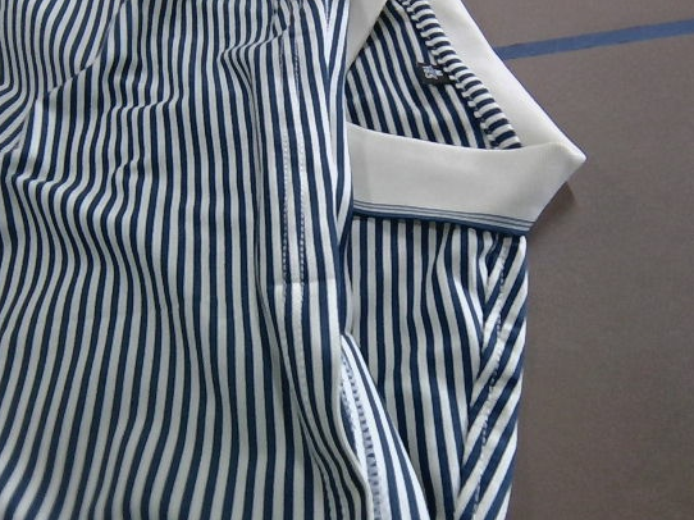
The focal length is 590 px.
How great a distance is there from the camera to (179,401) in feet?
0.684

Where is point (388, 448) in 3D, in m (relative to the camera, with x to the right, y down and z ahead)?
(0.013, 0.058, 0.179)

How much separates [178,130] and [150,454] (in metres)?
0.149

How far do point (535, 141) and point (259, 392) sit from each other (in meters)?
0.151

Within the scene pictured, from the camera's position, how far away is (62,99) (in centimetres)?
28.6

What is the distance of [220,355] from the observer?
21.1cm

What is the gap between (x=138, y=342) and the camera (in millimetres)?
222

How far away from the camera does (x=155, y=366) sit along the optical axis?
217 millimetres

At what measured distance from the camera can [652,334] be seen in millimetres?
213

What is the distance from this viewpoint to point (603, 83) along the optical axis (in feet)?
0.923

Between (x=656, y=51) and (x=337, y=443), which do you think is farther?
(x=656, y=51)

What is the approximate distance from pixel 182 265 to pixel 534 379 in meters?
0.137

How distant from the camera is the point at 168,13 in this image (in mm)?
327

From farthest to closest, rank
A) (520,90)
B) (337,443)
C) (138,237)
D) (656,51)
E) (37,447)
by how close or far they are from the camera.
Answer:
(656,51)
(520,90)
(138,237)
(37,447)
(337,443)

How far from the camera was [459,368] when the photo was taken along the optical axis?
0.209 m

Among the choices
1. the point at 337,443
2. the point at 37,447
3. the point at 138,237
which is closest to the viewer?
the point at 337,443

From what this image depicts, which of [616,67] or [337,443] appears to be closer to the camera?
[337,443]

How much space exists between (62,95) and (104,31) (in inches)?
2.30

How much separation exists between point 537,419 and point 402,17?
0.210 m

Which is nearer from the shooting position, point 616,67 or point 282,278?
point 282,278

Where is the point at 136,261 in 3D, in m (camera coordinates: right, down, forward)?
(-0.084, 0.001, 0.234)

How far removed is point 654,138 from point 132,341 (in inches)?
9.21

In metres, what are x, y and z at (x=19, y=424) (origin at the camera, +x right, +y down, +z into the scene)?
(-0.116, 0.058, 0.206)
